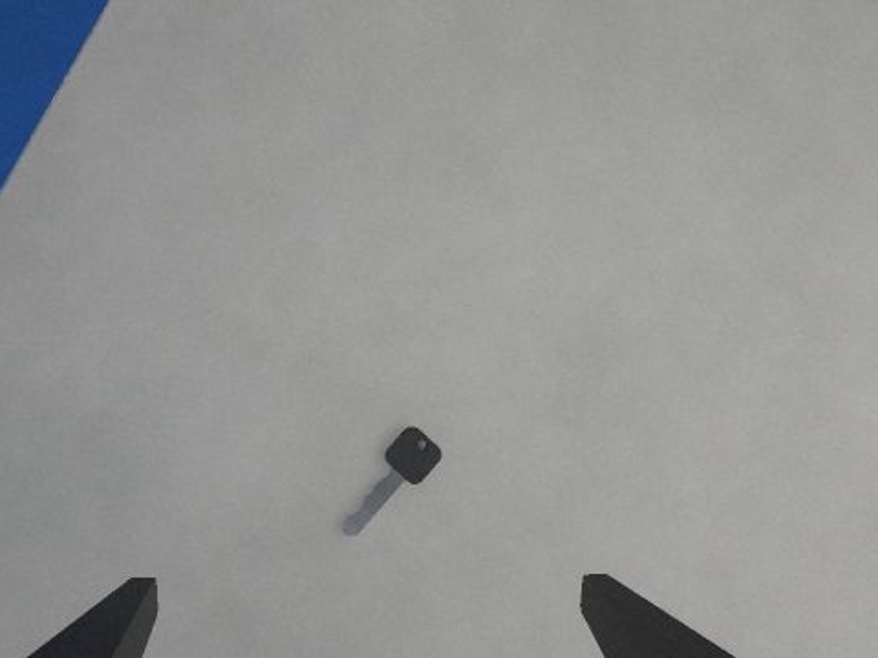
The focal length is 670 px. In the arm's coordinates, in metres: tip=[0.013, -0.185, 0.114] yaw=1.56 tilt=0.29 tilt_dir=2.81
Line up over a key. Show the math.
Key: at (403, 470)
Spot straight below the gripper: (332, 507)
Gap right in the image ≈ 0.029 m
Gap up in the image ≈ 0.015 m
Image right, in the arm's axes = (cos(yaw), sin(yaw)) = (cos(1.56), sin(1.56)) = (0.011, 1.000)
Image up, in the arm's axes = (-sin(yaw), cos(yaw)) = (-1.000, 0.011)
Move = gap right × image right + gap up × image up = 0.029 × (0.011, 1.000) + 0.015 × (-1.000, 0.011) = (-0.015, 0.029) m
Goal = tip + move = (0.013, -0.185) + (-0.015, 0.029) = (-0.002, -0.156) m
Distance to move = √((-0.015)² + 0.029²) = 0.033 m
Lined up already (within 0.02 m)? 0.033 ≥ 0.02, so no
